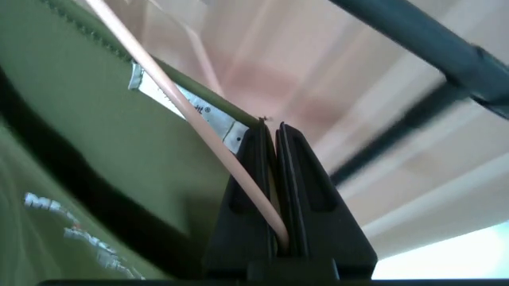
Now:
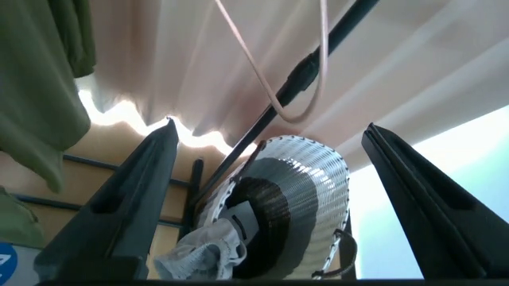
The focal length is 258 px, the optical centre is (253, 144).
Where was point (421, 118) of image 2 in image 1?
[408, 229]
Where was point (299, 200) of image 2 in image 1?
out of view
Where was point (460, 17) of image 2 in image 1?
[425, 154]
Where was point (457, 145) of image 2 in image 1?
[448, 259]
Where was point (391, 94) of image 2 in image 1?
[375, 207]
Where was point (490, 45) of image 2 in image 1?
[458, 176]
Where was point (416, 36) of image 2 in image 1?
[389, 165]
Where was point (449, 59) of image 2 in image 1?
[424, 184]
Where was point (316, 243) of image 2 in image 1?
out of view
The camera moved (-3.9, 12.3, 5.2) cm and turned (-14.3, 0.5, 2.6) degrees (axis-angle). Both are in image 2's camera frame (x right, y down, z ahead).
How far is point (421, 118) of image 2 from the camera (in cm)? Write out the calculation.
In image 1: (408, 229)
Lens distortion: small
Corrected for the turn = (408, 229) rotated by (14.3, -0.5, -2.6) degrees = (400, 155)
Parallax in y = 155 - 118 = 37 px
Pixels from centre = 155 - 144 = 11 px
Depth = (focal length · move down - pixels from centre · move ahead) / parallax = (258 · 12.3 - 11 · 5.2) / 37 = (3173.4 - 57.2) / 37 = 3116.2 / 37 = 84.2 cm
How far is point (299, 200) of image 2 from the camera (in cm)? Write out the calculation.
In image 1: out of view, so can't triangulate
Depth by eye ≈ 94.6 cm
